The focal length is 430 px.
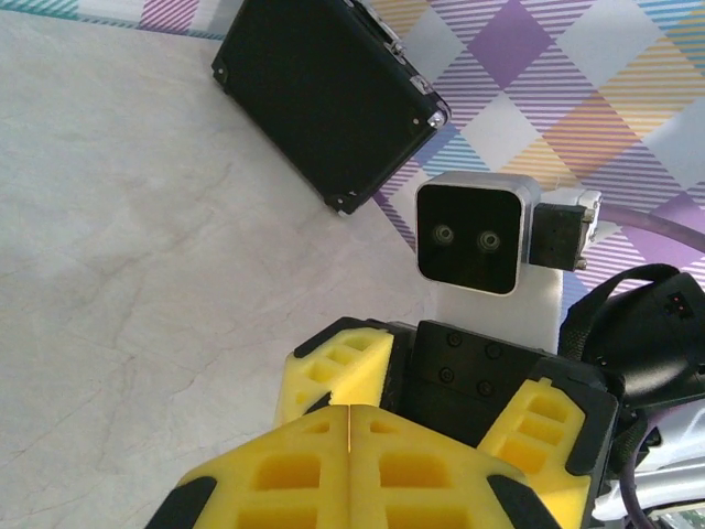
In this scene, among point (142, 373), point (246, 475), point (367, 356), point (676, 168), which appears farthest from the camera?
point (676, 168)

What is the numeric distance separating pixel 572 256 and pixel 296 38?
505 mm

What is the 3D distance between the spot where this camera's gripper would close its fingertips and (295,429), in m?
0.019

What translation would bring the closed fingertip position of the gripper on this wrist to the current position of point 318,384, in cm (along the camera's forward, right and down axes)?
(4.6, -1.0, 0.3)

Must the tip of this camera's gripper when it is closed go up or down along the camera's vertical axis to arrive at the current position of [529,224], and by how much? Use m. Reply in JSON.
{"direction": "up", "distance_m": 0.050}

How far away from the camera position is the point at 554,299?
160mm

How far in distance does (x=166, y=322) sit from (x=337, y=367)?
0.986 feet

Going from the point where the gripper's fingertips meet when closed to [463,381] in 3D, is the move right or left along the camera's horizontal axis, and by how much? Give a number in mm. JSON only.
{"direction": "right", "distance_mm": 46}

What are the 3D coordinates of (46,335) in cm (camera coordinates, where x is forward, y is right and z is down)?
(33.4, -23.4, 5.4)

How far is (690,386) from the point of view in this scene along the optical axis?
0.193 meters

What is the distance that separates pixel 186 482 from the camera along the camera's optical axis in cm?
6.2

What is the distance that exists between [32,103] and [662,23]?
2.359 ft

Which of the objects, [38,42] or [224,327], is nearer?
[224,327]

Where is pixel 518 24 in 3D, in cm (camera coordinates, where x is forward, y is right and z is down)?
(60.0, 24.1, -33.7)

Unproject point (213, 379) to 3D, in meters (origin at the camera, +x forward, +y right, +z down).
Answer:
(0.397, -0.122, 0.105)

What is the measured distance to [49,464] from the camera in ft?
0.962

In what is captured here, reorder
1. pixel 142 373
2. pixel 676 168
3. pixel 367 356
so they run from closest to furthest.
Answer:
pixel 367 356, pixel 142 373, pixel 676 168

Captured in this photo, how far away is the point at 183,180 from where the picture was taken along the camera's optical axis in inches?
19.85

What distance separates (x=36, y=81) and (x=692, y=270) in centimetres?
82.7

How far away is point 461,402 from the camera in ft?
0.566

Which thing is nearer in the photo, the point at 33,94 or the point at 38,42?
the point at 33,94

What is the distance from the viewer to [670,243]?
57.8cm

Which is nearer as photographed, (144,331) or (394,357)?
(394,357)

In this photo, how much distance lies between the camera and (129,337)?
37.2cm

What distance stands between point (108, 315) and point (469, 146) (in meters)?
0.564

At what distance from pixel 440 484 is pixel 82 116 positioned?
0.536 metres

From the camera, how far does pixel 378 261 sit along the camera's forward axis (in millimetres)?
652
